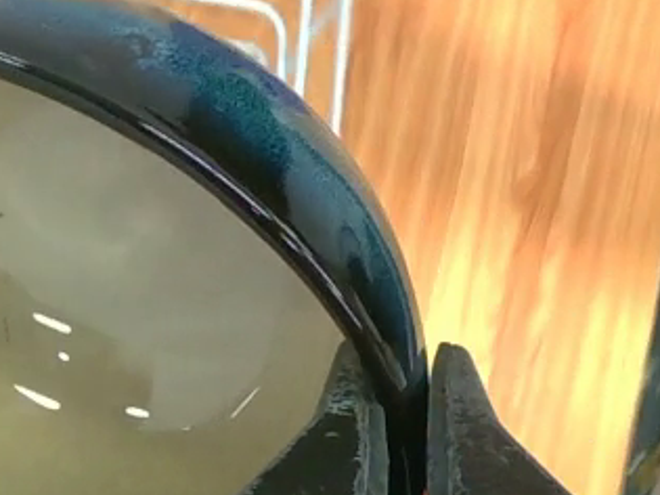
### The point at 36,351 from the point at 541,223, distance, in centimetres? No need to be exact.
27cm

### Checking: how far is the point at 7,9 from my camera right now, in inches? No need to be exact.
4in

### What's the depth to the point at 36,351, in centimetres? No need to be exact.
17cm

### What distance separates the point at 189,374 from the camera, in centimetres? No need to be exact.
17cm

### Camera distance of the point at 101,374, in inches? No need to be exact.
7in

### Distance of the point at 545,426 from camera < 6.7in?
No

